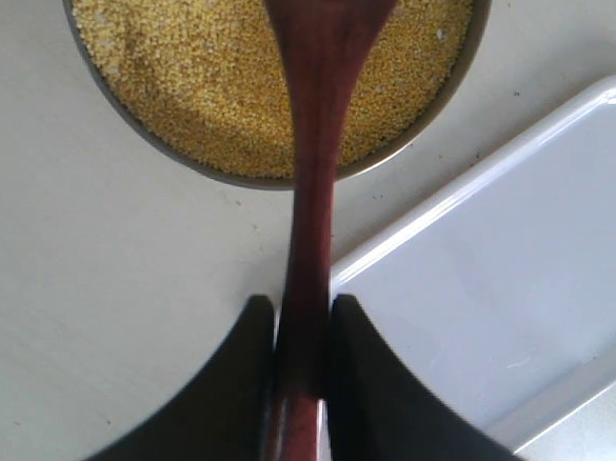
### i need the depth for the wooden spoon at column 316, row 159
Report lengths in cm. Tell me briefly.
Close to 10.4 cm.

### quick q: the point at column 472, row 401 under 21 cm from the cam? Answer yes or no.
no

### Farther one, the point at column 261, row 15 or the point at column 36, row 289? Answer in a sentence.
The farther one is the point at column 36, row 289.

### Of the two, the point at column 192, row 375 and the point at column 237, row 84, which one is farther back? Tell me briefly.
The point at column 192, row 375.

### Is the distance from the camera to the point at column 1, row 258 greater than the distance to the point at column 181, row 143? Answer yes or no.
yes

